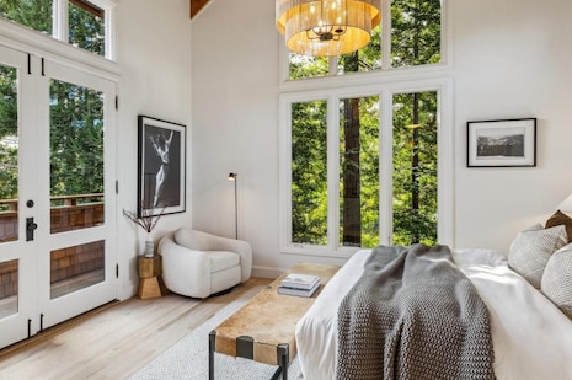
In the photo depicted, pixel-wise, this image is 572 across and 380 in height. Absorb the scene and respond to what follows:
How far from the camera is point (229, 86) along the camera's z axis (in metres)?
4.79

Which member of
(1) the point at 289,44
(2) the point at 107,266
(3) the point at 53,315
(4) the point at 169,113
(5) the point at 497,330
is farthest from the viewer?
(4) the point at 169,113

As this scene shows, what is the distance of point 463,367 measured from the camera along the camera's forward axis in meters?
1.54

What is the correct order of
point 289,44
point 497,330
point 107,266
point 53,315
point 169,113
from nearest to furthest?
point 497,330
point 289,44
point 53,315
point 107,266
point 169,113

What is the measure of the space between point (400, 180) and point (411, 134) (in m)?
0.52

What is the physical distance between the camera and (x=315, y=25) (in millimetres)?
2212

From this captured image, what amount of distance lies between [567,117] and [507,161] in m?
0.63

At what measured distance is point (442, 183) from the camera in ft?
13.5

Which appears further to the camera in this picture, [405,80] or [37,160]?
[405,80]

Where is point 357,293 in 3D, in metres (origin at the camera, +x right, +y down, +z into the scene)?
(0.34, 0.50, 1.88)

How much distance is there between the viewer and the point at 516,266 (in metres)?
2.50

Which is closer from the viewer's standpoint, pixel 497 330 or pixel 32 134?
pixel 497 330

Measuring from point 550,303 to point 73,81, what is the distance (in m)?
3.70

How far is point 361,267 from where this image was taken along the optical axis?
2.64 metres

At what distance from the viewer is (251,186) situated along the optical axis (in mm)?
4781

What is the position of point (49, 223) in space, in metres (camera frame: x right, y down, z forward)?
(-2.00, 0.28, 2.95)

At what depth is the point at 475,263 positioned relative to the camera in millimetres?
2751

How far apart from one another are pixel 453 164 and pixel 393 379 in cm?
300

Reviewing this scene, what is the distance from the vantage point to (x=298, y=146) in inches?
182

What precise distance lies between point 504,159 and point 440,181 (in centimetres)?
60

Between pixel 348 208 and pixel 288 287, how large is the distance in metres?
1.98

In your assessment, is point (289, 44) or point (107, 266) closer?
point (289, 44)

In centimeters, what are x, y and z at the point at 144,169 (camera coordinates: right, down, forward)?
(-160, -24, 401)
